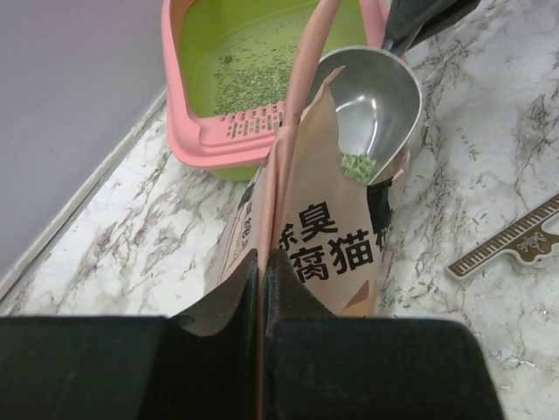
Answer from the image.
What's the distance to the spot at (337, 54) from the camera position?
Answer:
23.3 centimetres.
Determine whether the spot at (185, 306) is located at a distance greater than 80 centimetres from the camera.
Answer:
No.
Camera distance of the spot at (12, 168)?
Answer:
45.0 centimetres.
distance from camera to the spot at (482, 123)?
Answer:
39.5 centimetres.
